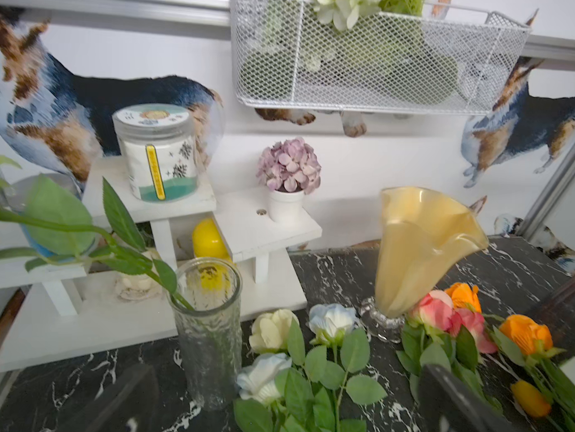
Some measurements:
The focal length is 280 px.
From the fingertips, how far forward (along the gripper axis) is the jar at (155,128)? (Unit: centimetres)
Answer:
23.7 centimetres
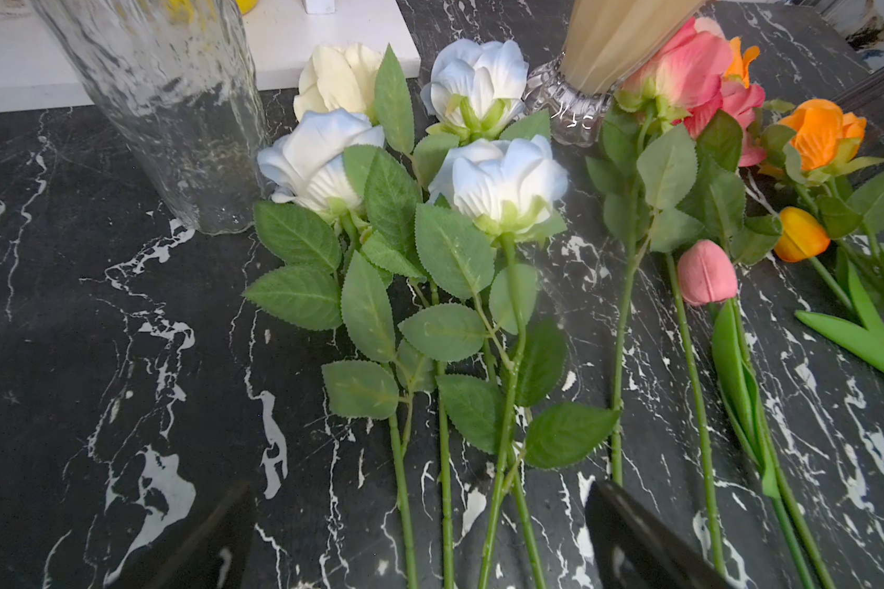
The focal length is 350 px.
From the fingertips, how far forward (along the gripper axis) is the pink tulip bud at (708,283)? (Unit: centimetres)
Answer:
17.0 centimetres
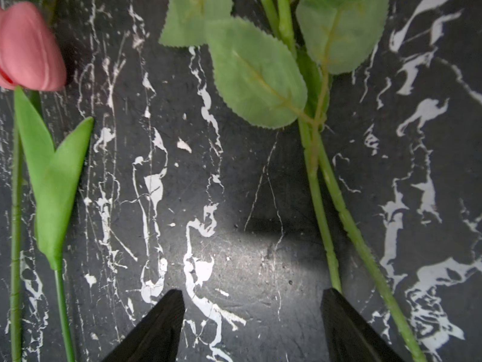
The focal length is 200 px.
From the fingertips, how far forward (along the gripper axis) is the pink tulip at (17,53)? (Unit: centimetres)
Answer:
6.8 centimetres
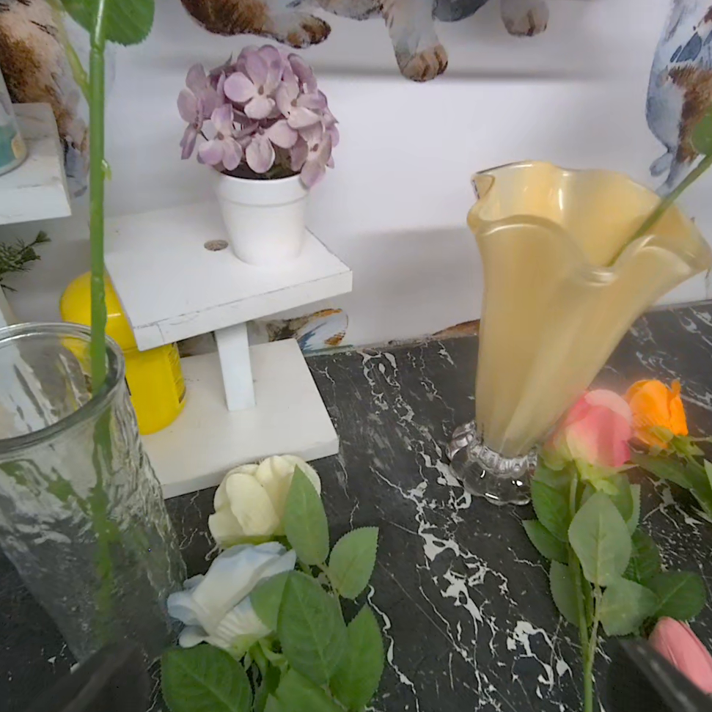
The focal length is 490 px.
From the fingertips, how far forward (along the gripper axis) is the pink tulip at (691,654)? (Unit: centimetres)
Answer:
13.9 centimetres
